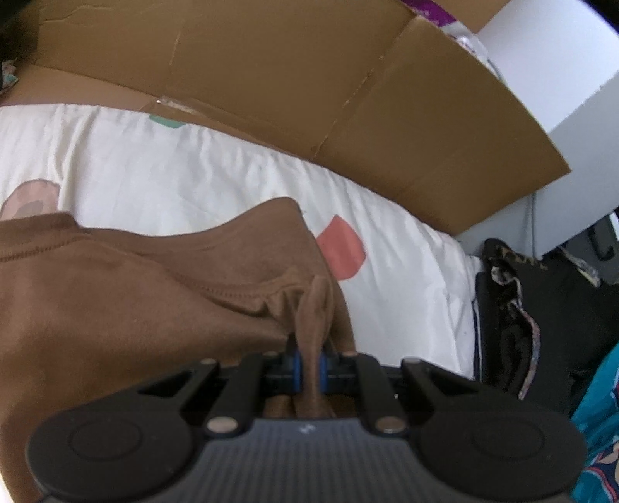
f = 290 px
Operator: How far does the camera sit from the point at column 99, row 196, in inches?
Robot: ~7.1 inches
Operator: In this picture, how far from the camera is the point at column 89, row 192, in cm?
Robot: ~17.7 centimeters
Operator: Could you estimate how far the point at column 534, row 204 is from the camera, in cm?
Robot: ~29.9 centimeters
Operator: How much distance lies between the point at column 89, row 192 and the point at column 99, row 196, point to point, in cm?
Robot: ~1.2 centimeters
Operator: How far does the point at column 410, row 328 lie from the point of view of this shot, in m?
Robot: ~0.266 meters
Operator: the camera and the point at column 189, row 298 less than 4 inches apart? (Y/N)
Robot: N
